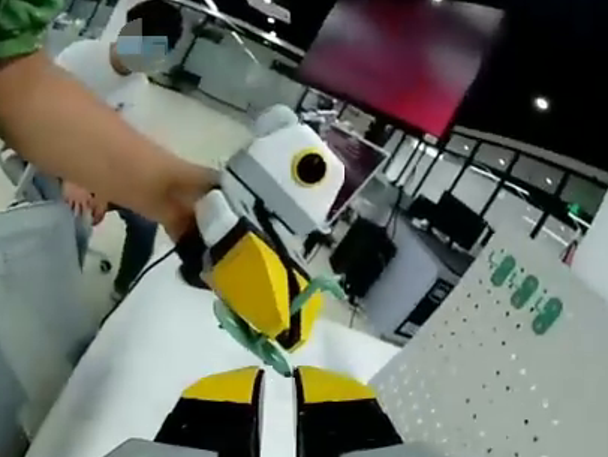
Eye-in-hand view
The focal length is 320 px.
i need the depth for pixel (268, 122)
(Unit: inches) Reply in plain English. In this image, the depth of pixel (268, 122) is roughly 9.1 inches.
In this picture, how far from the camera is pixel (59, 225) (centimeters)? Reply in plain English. The estimated depth of pixel (59, 225) from the camera is 25.8 centimeters.
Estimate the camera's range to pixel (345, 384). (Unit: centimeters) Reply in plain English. Pixel (345, 384) lies at roughly 9.2 centimeters from the camera.
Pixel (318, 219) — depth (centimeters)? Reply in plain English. The distance between the lens and pixel (318, 219) is 23.5 centimeters.
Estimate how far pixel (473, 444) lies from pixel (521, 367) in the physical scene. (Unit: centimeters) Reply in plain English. The direct distance between pixel (521, 367) and pixel (473, 444) works out to 10.1 centimeters.
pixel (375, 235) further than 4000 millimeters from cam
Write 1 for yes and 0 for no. 0
